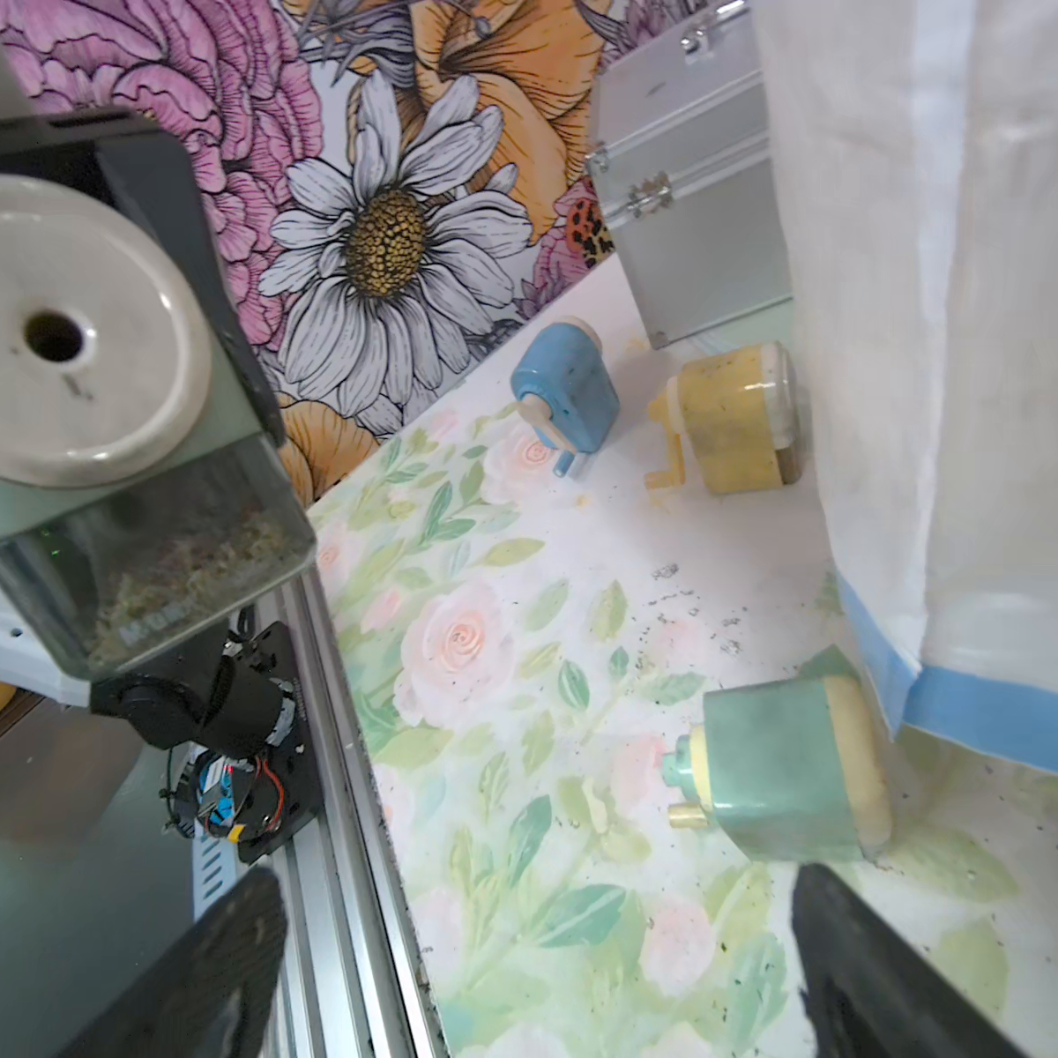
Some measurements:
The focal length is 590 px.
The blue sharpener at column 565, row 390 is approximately 75 millimetres in width.
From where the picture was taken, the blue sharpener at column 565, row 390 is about 445 millimetres away.
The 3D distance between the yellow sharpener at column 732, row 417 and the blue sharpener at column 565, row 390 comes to 133 millimetres.
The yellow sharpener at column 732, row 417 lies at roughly 364 millimetres from the camera.
